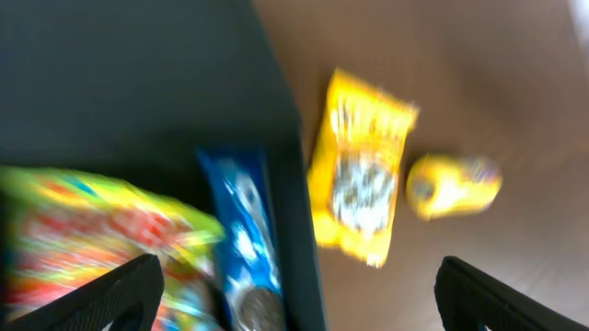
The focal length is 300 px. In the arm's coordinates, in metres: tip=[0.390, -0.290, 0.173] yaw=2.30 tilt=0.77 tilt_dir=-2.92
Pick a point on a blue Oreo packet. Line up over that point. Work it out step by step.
Blue Oreo packet: at (244, 252)
Where the gripper would land: (210, 244)
Offset right in the picture ≈ 0.023 m
Offset up in the picture ≈ -0.006 m
Picture right, in the arm's axes = (cos(yaw), sin(yaw)) = (cos(2.30), sin(2.30)) = (-0.666, 0.746)
Picture up, in the arm's axes = (-sin(yaw), cos(yaw)) = (-0.746, -0.666)
Move = offset right · picture right + offset up · picture up = 0.023 · (-0.666, 0.746) + (-0.006) · (-0.746, -0.666) = (-0.011, 0.021) m
Target = tip + move = (0.390, -0.290) + (-0.011, 0.021) = (0.379, -0.269) m
Distance to move = √((-0.011)² + 0.021²) = 0.024 m
Lined up before the move (within 0.02 m)? 0.024 ≥ 0.02, so no
